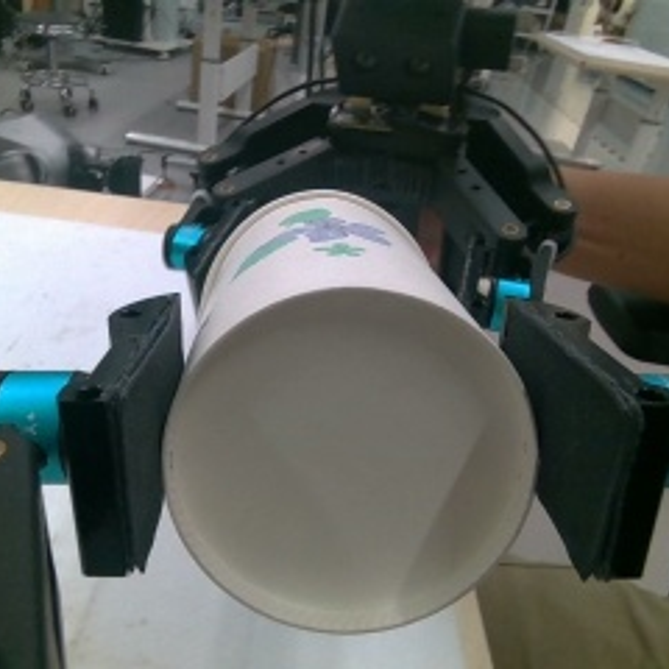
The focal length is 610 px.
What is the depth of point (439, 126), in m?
0.21
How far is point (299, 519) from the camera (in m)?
0.09
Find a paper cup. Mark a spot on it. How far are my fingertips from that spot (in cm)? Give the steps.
Where the fingertips would meet: at (339, 374), depth ~ 11.4 cm
Paper cup: at (349, 444), depth ~ 8.4 cm
Forward = object depth - fingertip depth = 8.4 - 11.4 = -3.0 cm
Right of the fingertips ~ -0.1 cm
Down from the fingertips ~ 0.8 cm
Straight-line distance = sqrt(forward**2 + right**2 + down**2) = sqrt((-3.0)**2 + (-0.1)**2 + 0.8**2) = 3.1 cm
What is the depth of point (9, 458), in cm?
6.8
